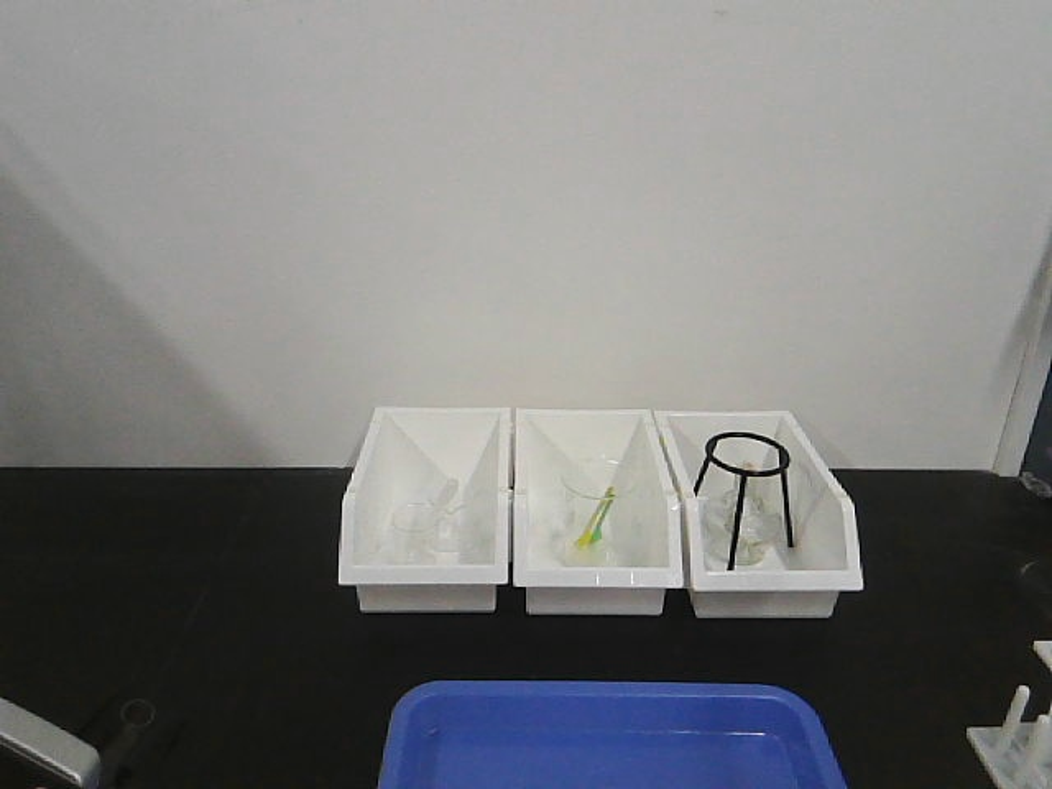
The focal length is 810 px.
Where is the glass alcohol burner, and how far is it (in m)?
(720, 485), 0.939 m
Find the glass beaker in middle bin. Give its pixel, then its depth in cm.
(594, 528), 83.7 cm
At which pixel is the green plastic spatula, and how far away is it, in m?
(597, 536), 0.843 m
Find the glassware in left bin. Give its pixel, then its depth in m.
(442, 535), 0.876 m
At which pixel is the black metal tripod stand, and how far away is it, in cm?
(710, 442), 90.9 cm
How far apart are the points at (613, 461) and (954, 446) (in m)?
0.44
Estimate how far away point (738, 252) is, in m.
0.90
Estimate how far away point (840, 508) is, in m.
0.77
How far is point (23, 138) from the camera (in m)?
0.85
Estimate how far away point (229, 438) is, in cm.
100.3
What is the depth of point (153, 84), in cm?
83.3
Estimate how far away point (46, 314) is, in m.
0.93
